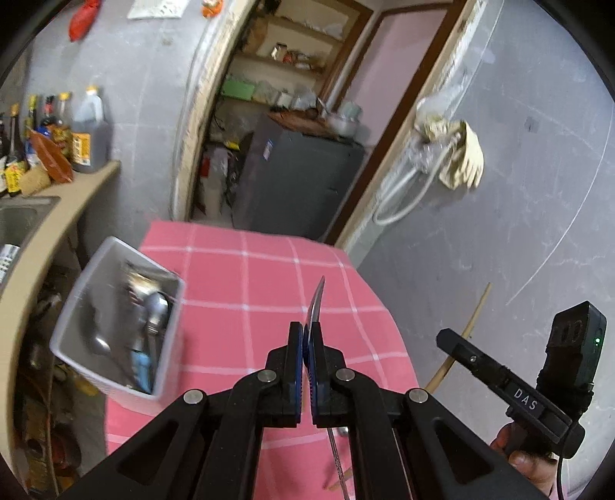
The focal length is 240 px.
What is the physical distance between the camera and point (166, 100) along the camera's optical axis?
450mm

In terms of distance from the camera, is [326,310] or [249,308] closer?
[249,308]

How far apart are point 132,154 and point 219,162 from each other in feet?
3.233

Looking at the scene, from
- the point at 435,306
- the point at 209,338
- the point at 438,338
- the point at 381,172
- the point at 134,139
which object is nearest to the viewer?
the point at 438,338

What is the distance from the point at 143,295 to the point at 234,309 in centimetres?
18.4

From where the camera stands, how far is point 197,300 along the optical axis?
0.343 meters

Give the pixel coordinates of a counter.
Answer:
(77, 192)

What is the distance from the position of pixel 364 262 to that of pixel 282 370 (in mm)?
1095

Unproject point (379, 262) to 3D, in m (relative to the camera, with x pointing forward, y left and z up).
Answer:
(1.035, -0.342, 0.022)

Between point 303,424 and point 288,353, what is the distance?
9.31 inches

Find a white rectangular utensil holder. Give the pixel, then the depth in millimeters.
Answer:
(115, 319), 167 millimeters

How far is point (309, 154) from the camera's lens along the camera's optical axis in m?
1.075

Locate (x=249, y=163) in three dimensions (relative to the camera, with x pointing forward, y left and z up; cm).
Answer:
(136.3, 34.4, 65.4)

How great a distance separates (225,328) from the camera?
1.083ft

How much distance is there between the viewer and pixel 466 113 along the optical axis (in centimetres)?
59.2

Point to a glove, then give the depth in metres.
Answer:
(461, 154), 0.575 metres

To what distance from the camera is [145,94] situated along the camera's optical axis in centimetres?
40.8

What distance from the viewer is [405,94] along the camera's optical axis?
697mm

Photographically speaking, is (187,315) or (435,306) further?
(435,306)

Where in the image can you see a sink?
(23, 219)

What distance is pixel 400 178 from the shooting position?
814 mm

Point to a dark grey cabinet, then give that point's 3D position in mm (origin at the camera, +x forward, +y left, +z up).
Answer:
(296, 177), at (1153, 38, 461)

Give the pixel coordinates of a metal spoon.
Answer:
(317, 304)
